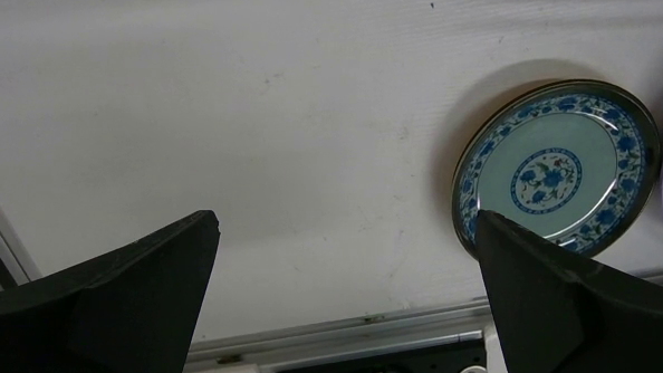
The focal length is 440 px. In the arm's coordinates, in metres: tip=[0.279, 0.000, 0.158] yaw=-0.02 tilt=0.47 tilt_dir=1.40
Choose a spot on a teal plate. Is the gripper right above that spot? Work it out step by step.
Teal plate: at (554, 170)
Where the gripper would land: (334, 104)
Gap right in the picture ≈ 0.157 m
Gap up in the picture ≈ -0.052 m
Picture right, in the arm's axes = (cos(yaw), sin(yaw)) = (cos(-0.02), sin(-0.02)) = (1.000, -0.020)
Picture up, in the arm's axes = (-sin(yaw), cos(yaw)) = (0.020, 1.000)
Move = gap right × picture right + gap up × picture up = 0.157 × (1.000, -0.020) + (-0.052) × (0.020, 1.000) = (0.156, -0.055) m
Target = tip + move = (0.279, 0.000) + (0.156, -0.055) = (0.435, -0.055) m
Distance to move = √(0.156² + (-0.055)²) = 0.165 m
Lined up (within 0.02 m)? 0.165 ≥ 0.02, so no
